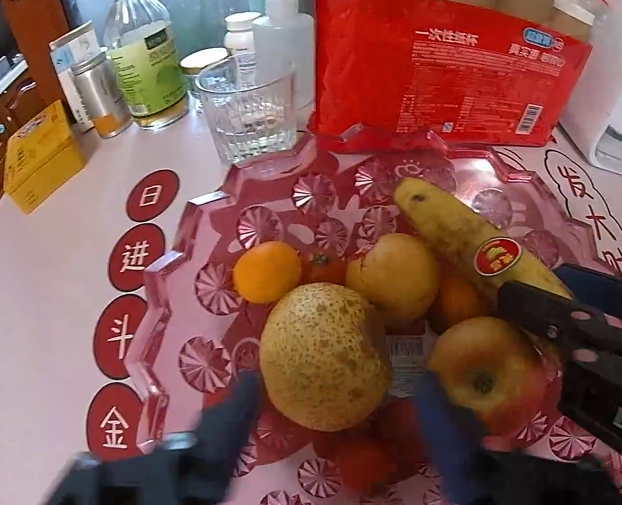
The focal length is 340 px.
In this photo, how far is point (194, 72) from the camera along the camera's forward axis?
0.299 meters

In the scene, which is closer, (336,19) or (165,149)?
(336,19)

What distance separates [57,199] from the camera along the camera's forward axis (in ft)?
0.952

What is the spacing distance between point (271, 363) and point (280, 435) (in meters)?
0.043

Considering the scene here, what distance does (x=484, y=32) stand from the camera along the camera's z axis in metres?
0.191

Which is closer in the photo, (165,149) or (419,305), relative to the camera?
(419,305)

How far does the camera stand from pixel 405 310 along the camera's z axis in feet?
0.550

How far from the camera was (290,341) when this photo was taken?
0.134m

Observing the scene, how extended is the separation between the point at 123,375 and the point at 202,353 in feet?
0.289

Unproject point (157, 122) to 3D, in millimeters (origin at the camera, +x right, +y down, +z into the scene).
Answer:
(-172, -149, 329)

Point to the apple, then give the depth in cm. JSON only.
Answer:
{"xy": [491, 373], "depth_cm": 12.7}

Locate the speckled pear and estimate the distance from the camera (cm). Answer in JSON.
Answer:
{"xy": [322, 357], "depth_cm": 12.7}

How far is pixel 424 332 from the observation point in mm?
193

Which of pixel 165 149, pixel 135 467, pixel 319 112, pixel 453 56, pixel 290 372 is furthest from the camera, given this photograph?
pixel 165 149

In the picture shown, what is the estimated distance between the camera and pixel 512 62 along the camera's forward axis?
0.696 ft

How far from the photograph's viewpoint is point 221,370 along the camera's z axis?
0.153 m

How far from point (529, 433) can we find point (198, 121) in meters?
0.401

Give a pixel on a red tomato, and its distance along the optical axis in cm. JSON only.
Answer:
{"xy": [363, 460], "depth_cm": 13.9}

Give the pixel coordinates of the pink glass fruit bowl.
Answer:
[161, 272]

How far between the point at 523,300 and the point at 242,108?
21.8 cm

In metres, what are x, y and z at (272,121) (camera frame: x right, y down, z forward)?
(-0.031, -0.104, 0.250)
